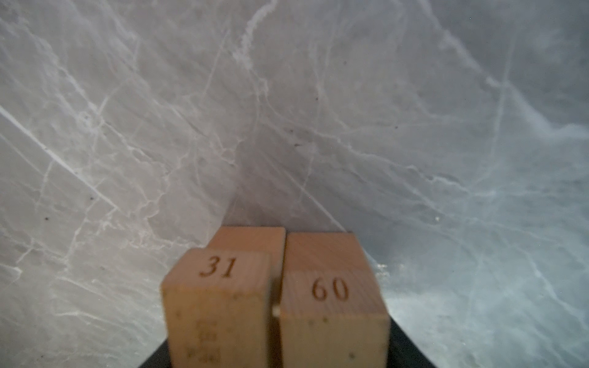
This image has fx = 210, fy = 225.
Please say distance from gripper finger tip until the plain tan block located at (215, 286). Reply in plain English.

Around 5.7 centimeters to the plain tan block located at (215, 286).

